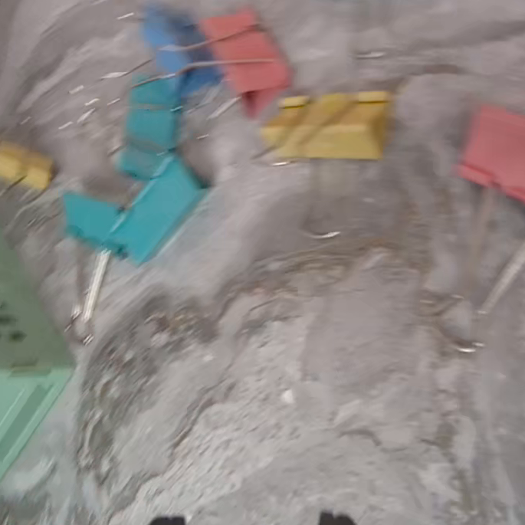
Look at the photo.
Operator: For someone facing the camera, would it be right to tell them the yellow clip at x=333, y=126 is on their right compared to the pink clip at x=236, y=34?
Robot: no
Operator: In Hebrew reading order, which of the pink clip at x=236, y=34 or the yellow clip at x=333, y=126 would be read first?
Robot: the yellow clip
